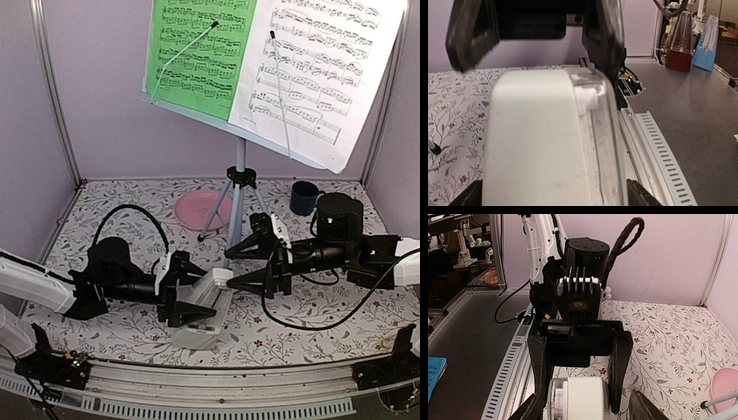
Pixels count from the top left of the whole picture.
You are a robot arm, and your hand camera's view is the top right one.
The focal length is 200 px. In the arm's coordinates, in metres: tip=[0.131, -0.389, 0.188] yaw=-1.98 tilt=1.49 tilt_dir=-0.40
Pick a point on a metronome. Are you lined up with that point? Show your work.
Metronome: pixel (544, 158)
Going straight down, the gripper lands at: (555, 192)
Offset right in the image ≈ -0.002 m
Offset up in the image ≈ -0.011 m (measured in the arm's xy plane; from this camera angle, the point appears above the landing spot)
Image right, in the arm's axes = (cos(yaw), sin(yaw)) = (cos(-1.98), sin(-1.98)) = (-0.398, -0.917)
Image up, in the arm's axes = (-sin(yaw), cos(yaw)) = (0.917, -0.398)
Move = offset right · image right + offset up · image up = -0.002 · (-0.398, -0.917) + (-0.011) · (0.917, -0.398) = (-0.009, 0.006) m
Goal = tip + move = (0.131, -0.389) + (-0.009, 0.006) = (0.122, -0.383) m
Distance to move = √((-0.009)² + 0.006²) = 0.011 m
Lined up (within 0.02 m)? 0.011 < 0.02, so yes
